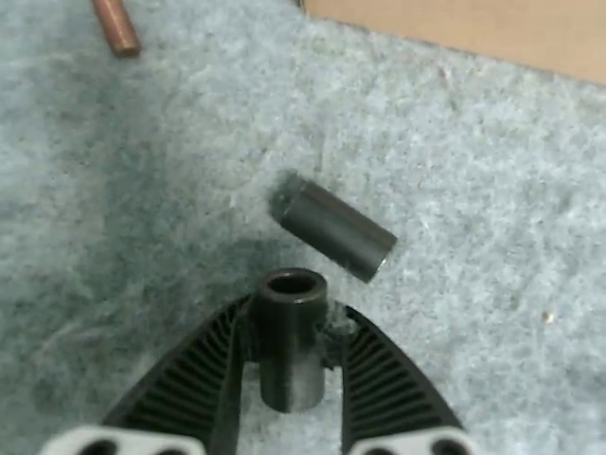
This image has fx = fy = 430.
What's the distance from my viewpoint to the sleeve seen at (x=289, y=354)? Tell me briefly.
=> Depth: 10.5 centimeters.
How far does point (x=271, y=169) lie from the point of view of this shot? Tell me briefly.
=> About 14.4 centimeters.
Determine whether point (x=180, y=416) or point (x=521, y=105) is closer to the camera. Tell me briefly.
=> point (x=180, y=416)
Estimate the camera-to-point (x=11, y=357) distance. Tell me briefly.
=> 12.3 centimeters or so.
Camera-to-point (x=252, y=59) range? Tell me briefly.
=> That's 15.4 centimeters.
